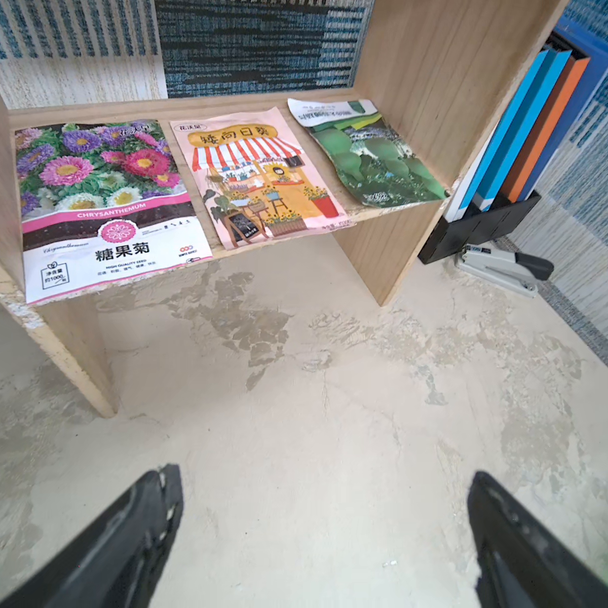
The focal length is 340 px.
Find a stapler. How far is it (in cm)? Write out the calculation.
Location: (516, 271)
Edges: (459, 252), (544, 280)
Span in pixels = √((544 − 459)² + (280 − 252)²) = 89 px
True span ≈ 14.7 cm
Depth = focal length × true span / span in pixels = 340 × 14.7 / 89 = 56.2 cm
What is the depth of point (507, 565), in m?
0.080
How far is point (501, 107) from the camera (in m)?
0.302
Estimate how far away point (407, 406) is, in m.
0.446
